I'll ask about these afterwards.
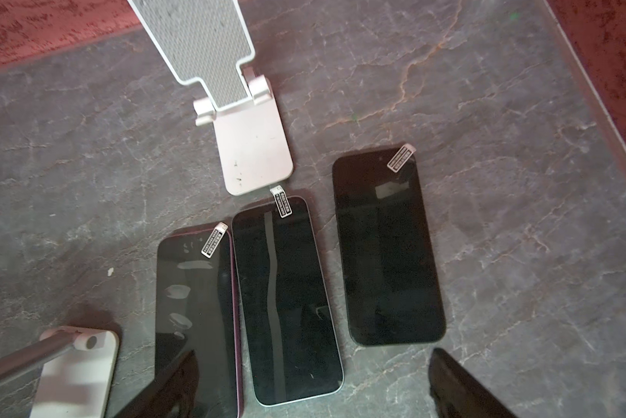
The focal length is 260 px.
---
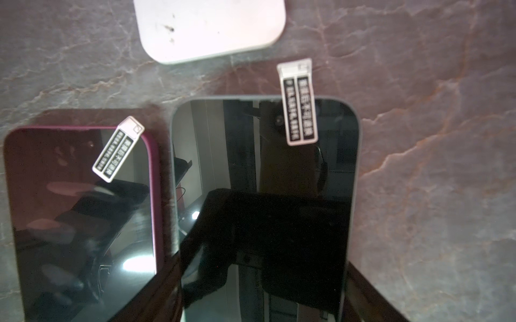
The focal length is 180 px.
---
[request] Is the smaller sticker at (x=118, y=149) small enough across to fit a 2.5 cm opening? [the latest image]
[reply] Yep
